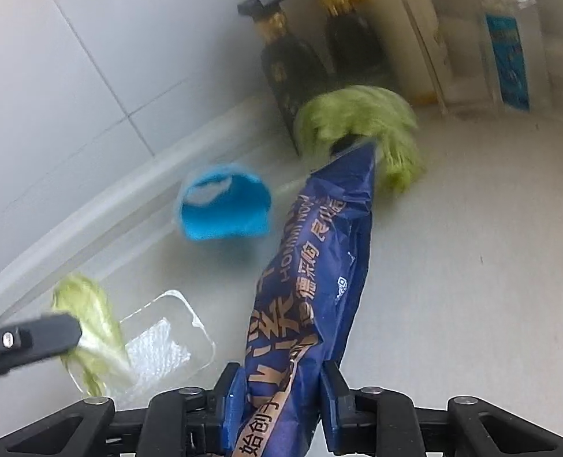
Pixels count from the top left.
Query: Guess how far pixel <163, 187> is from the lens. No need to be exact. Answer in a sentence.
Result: From the viewpoint of this photo, pixel <163, 187> is 383 mm away.
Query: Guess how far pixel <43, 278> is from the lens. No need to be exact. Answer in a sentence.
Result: From the viewpoint of this photo, pixel <43, 278> is 366 mm away.
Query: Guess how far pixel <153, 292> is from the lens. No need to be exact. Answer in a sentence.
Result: From the viewpoint of this photo, pixel <153, 292> is 327 mm away.
